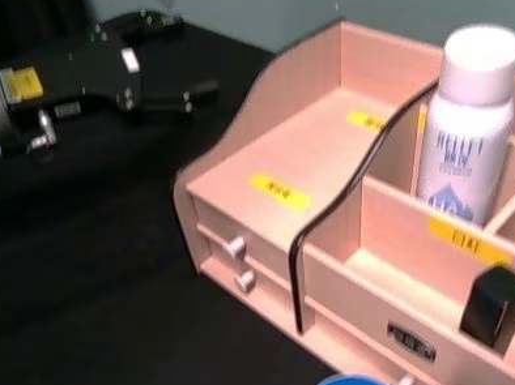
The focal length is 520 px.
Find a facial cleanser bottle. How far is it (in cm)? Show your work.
Pixel: (471, 107)
Opposite edges: (448, 212), (490, 25)
Size in pixels = sqrt((490 - 448)^2 + (212 - 25)^2) = 192 px
Physical size ≈ 9.8 cm
Depth = focal length * physical size / size in pixels = 520 * 9.8 / 192 = 26.5 cm
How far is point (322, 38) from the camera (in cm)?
39.2
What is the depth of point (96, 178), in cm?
52.0
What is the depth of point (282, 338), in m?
0.364
